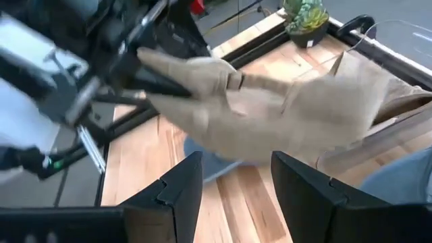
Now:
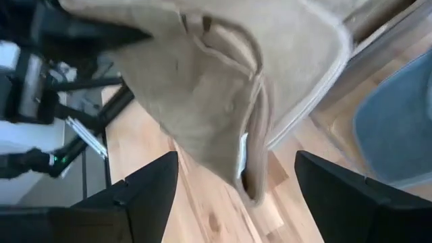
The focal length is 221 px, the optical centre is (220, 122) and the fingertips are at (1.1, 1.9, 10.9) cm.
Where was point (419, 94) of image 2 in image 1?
[420, 184]
